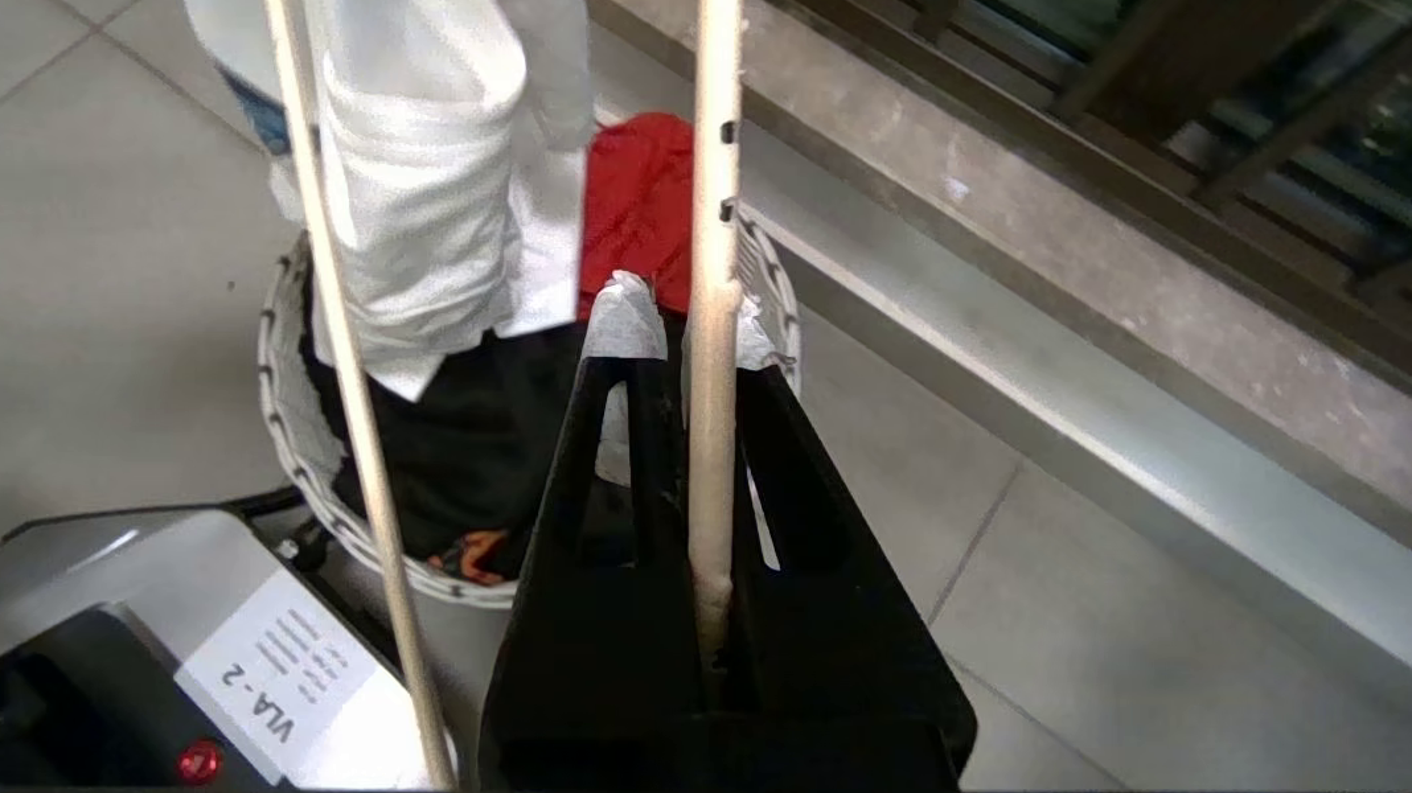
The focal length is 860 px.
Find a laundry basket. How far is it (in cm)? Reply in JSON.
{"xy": [311, 451], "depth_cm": 58.0}
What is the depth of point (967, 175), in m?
0.727
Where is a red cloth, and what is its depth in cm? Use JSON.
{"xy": [640, 151], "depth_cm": 59.1}
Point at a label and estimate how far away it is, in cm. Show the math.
Position in the image: (275, 673)
Edge pixels: (225, 622), (329, 726)
Size in the image = sqrt((329 - 225)^2 + (726 - 622)^2) = 147 px
True size ≈ 10.1 cm
Distance = focal length * true size / size in the image = 860 * 10.1 / 147 = 59.1 cm
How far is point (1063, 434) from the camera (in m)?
0.860
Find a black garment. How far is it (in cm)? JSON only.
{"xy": [470, 442], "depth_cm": 58.9}
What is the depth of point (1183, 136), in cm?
68.9
